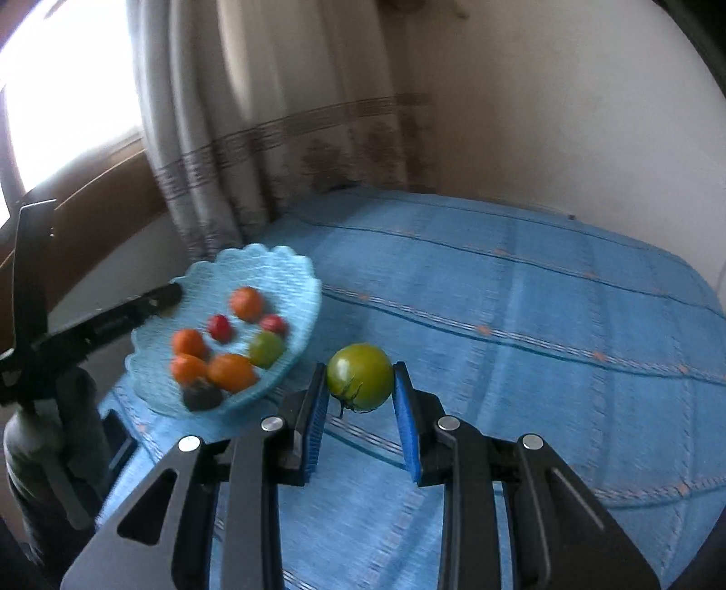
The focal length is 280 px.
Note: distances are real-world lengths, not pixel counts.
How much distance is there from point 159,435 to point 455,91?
3.902 feet

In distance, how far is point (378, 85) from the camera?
0.555 m

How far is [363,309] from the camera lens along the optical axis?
0.945 ft

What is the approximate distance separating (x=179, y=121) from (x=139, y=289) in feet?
0.885

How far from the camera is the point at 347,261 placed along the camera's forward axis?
0.348 meters

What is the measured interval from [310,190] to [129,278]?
0.417 metres

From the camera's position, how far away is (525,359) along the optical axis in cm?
21.4

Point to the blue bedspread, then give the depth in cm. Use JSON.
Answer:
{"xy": [522, 318], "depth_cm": 24.5}

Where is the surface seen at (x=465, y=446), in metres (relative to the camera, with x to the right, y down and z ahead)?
(0.029, 0.040, 0.066)

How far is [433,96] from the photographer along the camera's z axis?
819 mm

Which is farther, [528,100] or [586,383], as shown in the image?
[528,100]

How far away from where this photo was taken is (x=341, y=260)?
13.86 inches

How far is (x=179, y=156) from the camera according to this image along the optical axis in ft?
0.889

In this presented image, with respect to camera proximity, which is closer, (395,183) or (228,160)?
(228,160)

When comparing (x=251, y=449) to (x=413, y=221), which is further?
(x=413, y=221)

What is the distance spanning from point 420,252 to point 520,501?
31.4 cm

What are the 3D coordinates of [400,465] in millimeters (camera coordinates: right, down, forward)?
(29, 119, 174)

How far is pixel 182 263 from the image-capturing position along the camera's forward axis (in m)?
0.409
